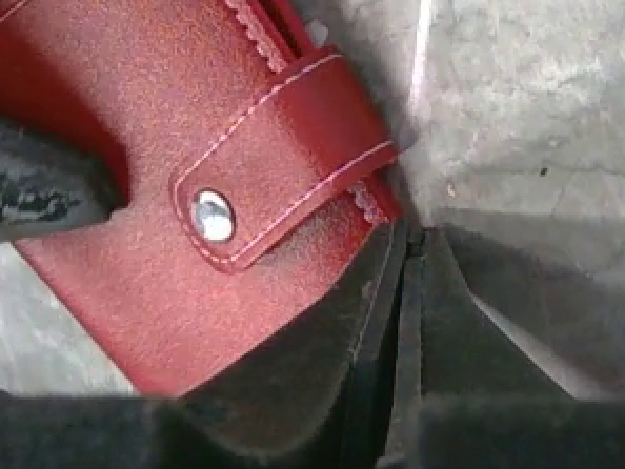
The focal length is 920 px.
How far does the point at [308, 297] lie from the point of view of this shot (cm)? 16.0cm
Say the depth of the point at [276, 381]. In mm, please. 85mm
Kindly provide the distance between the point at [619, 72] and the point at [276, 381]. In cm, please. 6.0cm
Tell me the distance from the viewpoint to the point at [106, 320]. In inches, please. 7.4in
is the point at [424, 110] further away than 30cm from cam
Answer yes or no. no
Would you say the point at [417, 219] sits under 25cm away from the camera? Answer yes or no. yes
